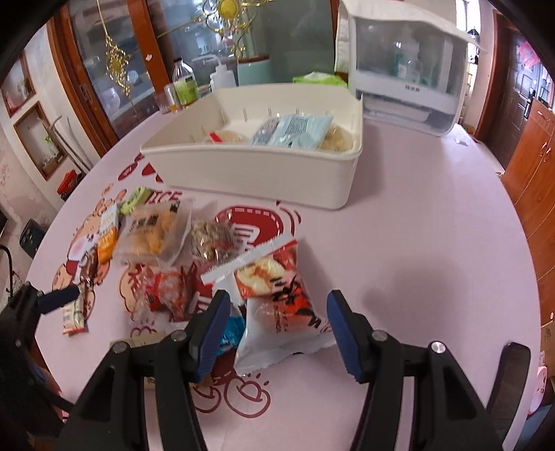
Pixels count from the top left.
As the crow flies, the red-and-white snack packet near <278, 295> to the counter near <434, 243> is 19.9 cm.
The distance from the camera to pixel <174, 161> exceeds that to the red-and-white snack packet near <278, 295> by 10.3 cm.
The white bin near <264, 173> sits 22.6 cm from the camera.
Out of pixel <306, 235> and pixel <258, 323>, closest to the camera is pixel <258, 323>.
The counter near <434, 243> has a depth from the camera of 20.4 cm.
